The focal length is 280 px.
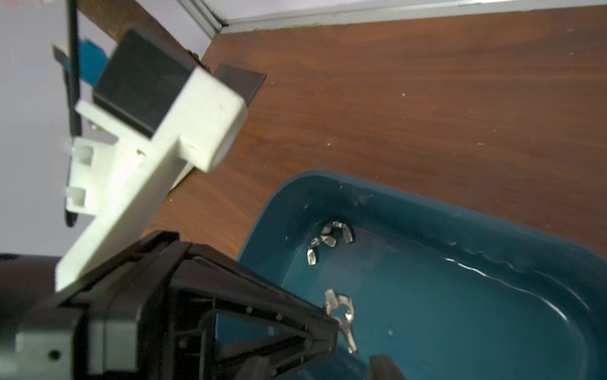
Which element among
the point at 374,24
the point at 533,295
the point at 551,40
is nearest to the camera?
the point at 533,295

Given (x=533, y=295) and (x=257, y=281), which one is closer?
(x=257, y=281)

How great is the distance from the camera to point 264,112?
43.4 centimetres

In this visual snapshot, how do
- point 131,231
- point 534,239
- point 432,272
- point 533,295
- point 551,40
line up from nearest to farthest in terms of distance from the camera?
point 131,231 < point 534,239 < point 533,295 < point 432,272 < point 551,40

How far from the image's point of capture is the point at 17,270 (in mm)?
106

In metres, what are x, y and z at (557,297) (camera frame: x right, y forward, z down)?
(0.160, 0.174, 0.063)

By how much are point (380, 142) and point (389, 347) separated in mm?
185

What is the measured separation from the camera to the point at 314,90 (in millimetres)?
397

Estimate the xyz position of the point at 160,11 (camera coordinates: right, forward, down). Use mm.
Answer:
(-278, 580, -321)

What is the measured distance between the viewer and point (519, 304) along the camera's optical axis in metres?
0.184

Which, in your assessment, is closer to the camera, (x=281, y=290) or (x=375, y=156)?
(x=281, y=290)

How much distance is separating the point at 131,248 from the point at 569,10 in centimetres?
38.8

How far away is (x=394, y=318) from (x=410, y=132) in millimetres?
170

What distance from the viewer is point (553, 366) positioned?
0.162 meters

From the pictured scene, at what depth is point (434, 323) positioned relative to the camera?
7.98 inches

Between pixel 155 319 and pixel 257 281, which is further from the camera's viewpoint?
pixel 257 281

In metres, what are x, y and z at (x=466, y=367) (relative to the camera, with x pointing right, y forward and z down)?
(0.109, 0.182, 0.111)

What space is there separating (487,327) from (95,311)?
0.723 feet

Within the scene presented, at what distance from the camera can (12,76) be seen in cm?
46.1

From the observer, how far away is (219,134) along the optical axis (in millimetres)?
111

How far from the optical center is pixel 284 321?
128mm

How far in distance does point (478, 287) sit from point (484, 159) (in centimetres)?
10.3

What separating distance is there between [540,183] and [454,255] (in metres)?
0.082
